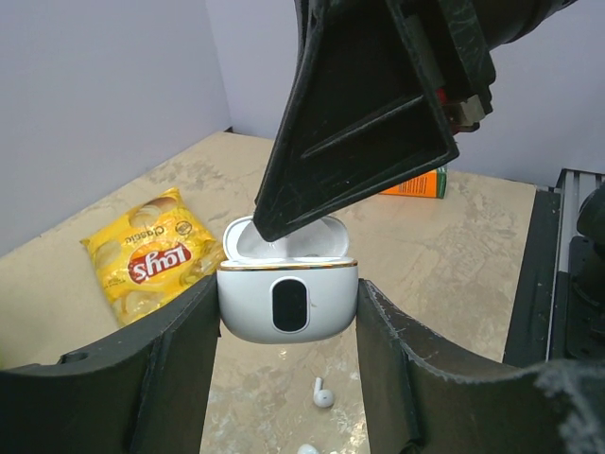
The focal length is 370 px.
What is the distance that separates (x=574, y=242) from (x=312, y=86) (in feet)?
1.599

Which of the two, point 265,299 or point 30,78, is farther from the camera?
point 30,78

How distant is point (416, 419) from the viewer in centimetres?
6.7

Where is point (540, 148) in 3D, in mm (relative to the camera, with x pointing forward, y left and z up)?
(613, -389, 136)

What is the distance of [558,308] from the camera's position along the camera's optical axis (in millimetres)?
401

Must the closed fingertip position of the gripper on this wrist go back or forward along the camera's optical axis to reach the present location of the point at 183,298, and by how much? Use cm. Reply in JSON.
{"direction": "back", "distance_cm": 3.2}

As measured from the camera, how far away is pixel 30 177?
0.590m

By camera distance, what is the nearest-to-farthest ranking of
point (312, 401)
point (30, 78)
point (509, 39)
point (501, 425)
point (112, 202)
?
point (501, 425) < point (509, 39) < point (312, 401) < point (30, 78) < point (112, 202)

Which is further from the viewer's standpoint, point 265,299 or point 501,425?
point 265,299

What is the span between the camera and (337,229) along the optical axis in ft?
0.507

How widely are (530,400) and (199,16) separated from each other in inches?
36.46

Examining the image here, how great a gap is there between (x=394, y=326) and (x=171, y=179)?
71.2 centimetres

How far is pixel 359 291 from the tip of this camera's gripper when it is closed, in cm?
3.1

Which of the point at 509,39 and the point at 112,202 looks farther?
the point at 112,202

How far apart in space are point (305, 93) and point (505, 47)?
577 millimetres

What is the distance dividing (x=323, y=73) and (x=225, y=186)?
22.92 inches

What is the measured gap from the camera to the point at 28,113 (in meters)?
0.567

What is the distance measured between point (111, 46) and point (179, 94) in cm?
16.6

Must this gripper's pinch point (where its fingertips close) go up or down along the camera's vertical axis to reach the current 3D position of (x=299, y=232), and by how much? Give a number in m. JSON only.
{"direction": "up", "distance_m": 0.023}

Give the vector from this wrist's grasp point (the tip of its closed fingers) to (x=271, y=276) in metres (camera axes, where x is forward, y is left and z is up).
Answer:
(-0.019, 0.005, 0.008)

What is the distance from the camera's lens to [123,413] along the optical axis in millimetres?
66

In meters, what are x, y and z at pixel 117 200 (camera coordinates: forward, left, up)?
(0.683, 0.356, 0.054)

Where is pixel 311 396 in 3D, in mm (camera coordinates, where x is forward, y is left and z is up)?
(351, -3, -159)

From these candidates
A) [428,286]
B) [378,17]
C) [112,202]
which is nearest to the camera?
[378,17]

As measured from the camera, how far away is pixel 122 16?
0.651 metres

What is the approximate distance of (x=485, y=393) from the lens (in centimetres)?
4.3

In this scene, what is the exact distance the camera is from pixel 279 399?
0.352 m
